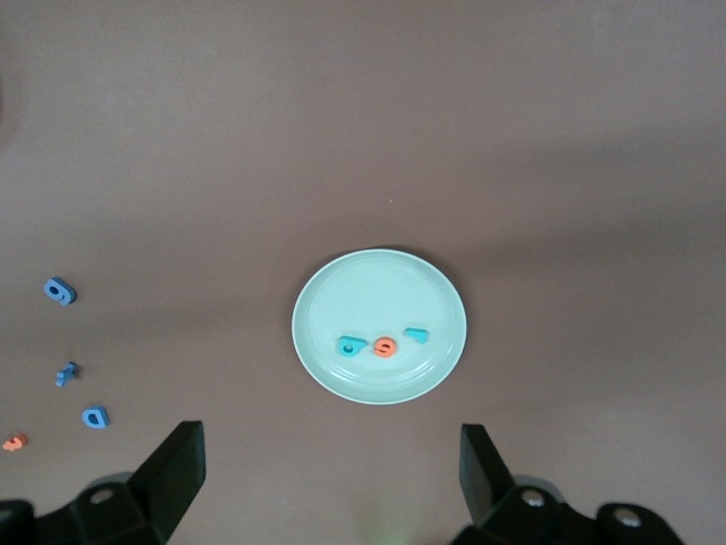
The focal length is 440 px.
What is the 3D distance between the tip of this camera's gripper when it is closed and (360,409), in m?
0.42

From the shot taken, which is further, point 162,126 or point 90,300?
point 90,300

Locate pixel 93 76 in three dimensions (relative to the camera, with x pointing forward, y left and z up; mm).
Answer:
(441, 276, 200)

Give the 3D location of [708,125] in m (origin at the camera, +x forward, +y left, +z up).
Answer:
(0.426, -0.336, 0.146)

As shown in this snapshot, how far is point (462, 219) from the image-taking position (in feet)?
1.55

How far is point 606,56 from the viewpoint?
41.0cm

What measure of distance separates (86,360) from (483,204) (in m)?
0.53

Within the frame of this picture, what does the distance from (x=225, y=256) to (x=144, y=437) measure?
307mm

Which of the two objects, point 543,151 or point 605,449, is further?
point 605,449

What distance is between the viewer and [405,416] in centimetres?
56.9

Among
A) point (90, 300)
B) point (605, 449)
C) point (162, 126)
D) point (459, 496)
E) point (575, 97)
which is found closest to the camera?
point (575, 97)

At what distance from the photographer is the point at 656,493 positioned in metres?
0.59

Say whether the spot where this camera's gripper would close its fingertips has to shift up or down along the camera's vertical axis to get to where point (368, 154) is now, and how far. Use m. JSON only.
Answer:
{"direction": "up", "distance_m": 0.183}

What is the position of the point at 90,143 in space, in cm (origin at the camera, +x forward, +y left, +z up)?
(46.5, 29.4, 14.0)

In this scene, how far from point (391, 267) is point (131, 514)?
40.4 centimetres

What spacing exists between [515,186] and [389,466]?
0.40 meters

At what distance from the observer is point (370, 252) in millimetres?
466

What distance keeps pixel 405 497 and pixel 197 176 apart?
50.8 centimetres

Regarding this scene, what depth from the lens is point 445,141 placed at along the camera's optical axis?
445 mm

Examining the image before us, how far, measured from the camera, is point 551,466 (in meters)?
0.58

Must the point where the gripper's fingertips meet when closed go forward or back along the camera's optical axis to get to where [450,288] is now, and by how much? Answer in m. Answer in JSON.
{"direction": "forward", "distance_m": 0.314}

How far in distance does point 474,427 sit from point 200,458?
0.09m

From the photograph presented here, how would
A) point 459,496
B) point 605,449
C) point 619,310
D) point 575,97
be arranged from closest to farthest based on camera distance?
point 575,97
point 619,310
point 605,449
point 459,496

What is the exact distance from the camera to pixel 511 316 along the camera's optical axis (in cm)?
50.9

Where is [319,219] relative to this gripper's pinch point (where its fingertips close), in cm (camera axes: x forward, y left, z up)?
(31.7, 4.0, 11.9)

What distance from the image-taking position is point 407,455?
23.37 inches

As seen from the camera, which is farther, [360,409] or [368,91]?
[360,409]
